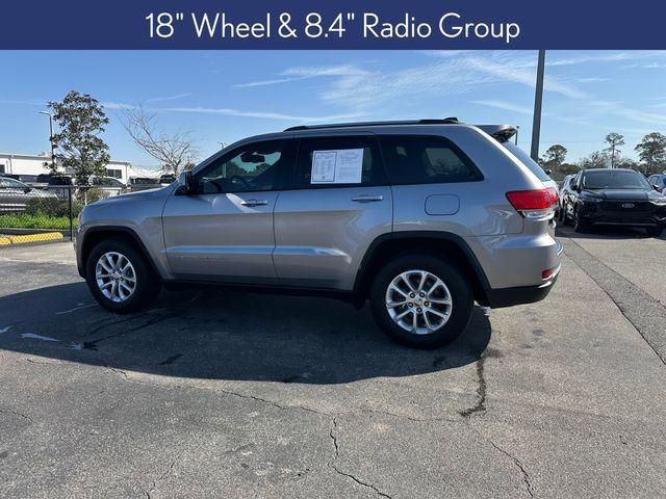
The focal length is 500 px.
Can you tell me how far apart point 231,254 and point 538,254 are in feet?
9.04

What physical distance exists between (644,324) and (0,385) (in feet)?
18.8

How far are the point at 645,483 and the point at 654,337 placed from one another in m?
2.63

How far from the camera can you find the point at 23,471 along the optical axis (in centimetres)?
262

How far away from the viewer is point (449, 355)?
423 centimetres

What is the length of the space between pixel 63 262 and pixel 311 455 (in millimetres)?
7849

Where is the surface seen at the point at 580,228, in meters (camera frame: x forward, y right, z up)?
(12.65, 6.23, 0.54)

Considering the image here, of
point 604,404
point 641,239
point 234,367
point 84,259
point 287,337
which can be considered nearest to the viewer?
point 604,404

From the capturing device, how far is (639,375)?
149 inches

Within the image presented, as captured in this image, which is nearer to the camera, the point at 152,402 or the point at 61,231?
the point at 152,402

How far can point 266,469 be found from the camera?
2.64 m

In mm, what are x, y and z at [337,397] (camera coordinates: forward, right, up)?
(3451, 32, -1021)

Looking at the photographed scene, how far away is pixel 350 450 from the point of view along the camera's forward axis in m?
2.80

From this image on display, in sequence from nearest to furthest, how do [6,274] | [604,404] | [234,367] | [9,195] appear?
[604,404]
[234,367]
[6,274]
[9,195]

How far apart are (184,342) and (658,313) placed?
4.91 m

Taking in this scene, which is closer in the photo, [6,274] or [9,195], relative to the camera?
[6,274]

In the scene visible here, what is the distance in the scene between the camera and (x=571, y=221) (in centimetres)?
1423

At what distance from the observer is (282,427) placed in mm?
3051

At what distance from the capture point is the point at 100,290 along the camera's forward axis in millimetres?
5500

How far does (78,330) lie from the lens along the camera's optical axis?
496cm

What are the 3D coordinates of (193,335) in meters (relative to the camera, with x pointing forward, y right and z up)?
(4.78, -1.33, -0.82)

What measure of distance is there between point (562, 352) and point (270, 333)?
2.64 metres

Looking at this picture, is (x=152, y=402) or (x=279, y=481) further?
(x=152, y=402)
